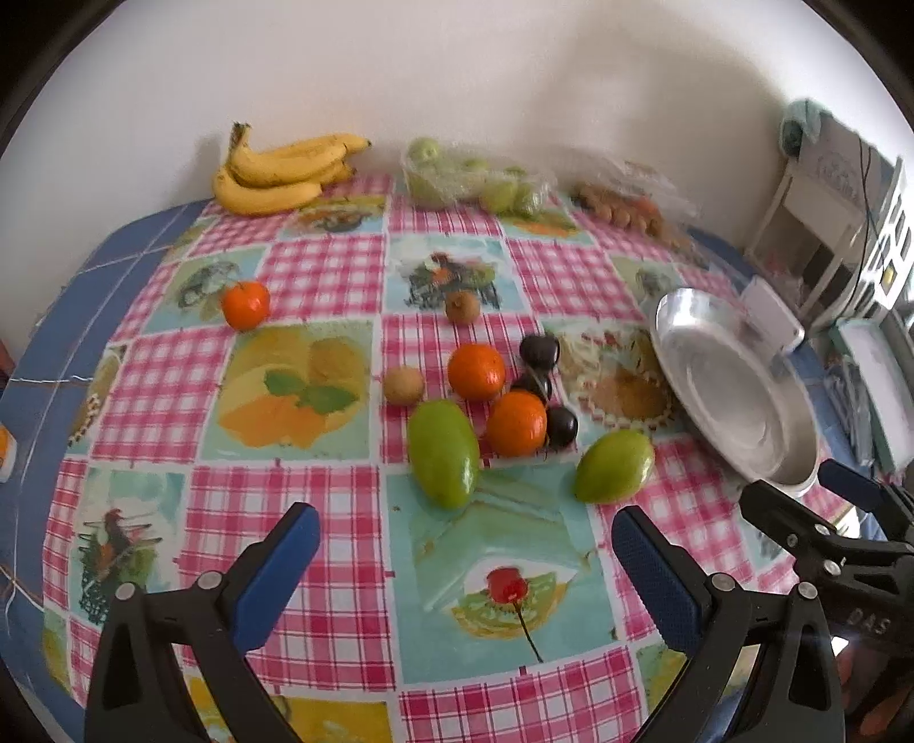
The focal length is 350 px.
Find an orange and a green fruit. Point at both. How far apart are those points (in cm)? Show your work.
Orange: at (474, 367), depth ≈ 20.1 cm
Green fruit: at (443, 444), depth ≈ 16.6 cm
Gap across the image ≈ 4.3 cm
Depth gap = 20.1 − 16.6 = 3.5 cm
Distance = √(gap across the image² + depth gap²) = √(4.3² + 3.5²) = 5.5 cm
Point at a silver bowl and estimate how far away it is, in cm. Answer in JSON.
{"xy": [731, 380], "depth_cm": 27.4}
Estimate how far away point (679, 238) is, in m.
0.46
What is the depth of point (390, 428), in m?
0.20
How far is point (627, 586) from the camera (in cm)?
16.0
